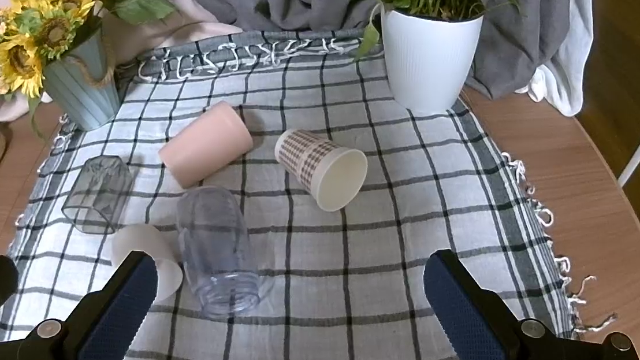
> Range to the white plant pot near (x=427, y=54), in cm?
41.0 centimeters
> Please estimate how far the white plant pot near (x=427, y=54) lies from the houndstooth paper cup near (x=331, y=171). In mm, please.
200 millimeters
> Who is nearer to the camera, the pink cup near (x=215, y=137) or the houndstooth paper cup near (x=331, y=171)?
the houndstooth paper cup
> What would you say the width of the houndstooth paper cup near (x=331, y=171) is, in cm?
6.1 centimeters
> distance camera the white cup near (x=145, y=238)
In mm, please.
330 millimeters
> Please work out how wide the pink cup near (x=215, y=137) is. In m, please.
0.068 meters
